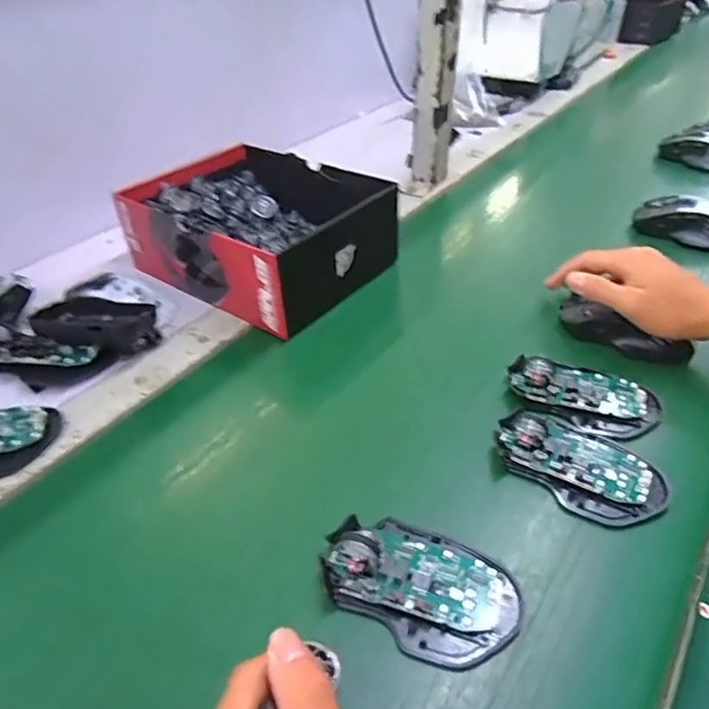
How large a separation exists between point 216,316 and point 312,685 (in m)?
0.403

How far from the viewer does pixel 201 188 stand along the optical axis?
65.6 centimetres

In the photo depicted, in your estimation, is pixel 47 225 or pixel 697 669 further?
pixel 47 225

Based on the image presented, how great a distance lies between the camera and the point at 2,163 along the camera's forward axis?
80.6cm

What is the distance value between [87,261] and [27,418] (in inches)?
11.63

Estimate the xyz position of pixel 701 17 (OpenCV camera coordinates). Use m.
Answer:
(1.064, -1.032, 1.749)

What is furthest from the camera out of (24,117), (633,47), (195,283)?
(633,47)

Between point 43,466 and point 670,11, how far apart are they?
1764mm

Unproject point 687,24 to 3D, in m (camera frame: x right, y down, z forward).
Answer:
(1.016, -1.006, 1.741)

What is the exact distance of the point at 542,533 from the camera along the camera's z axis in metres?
0.368

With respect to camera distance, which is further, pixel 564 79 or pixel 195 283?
pixel 564 79

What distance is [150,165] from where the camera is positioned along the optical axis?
89.4 centimetres

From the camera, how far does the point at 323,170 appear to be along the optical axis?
0.641 m

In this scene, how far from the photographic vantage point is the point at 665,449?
46.8 centimetres

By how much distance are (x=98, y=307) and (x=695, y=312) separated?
51.4 cm

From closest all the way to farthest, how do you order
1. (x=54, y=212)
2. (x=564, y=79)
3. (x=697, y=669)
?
(x=697, y=669) < (x=54, y=212) < (x=564, y=79)

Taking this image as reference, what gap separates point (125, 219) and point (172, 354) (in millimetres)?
185

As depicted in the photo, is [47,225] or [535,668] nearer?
[535,668]

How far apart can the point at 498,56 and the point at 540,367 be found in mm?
999

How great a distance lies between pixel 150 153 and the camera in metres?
0.879

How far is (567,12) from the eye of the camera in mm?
1048

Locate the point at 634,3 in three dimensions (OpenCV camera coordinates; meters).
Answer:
(0.691, -0.867, 1.409)

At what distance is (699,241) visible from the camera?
643 millimetres
